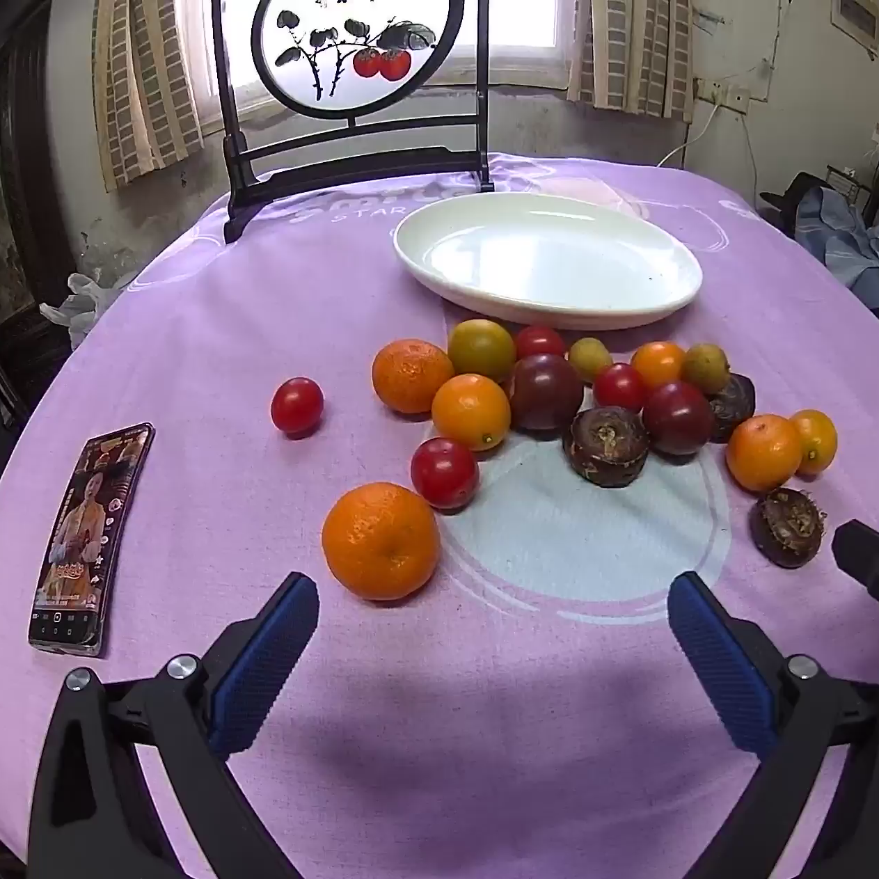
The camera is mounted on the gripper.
Q1. If the robot picked up the white plate at (511, 255) and set it down at the red tomato at (442, 469), would the object move farther from the camera or closer to the camera?
A1. Closer.

Q2. To be at the white plate at (511, 255), must the dark brown fruit at (604, 441) go farther from the camera or closer to it?
A2. Farther.

Q3. Moving the white plate at (511, 255) so it sits at the purple cloth at (507, 736): farther from the camera, or closer to the camera?
A3. Closer.

Q4. Can you confirm whether the dark brown fruit at (604, 441) is narrower than 2 centimetres?
A4. No.

Q5. Going by the image alone, is the red tomato at (442, 469) on the right or the left of the dark brown fruit at (604, 441)?
A5. Left.

Q6. As the frame is displayed, does the dark brown fruit at (604, 441) sit down or up from the purple cloth at (507, 736)?
A6. Up.

